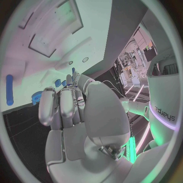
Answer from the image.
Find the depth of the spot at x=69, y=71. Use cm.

17.1

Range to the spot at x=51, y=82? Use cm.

15.5

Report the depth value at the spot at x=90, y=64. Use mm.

224

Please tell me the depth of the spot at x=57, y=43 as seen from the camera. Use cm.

5.3

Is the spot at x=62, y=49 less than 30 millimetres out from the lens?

no

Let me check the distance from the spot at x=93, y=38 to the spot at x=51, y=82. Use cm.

17.5

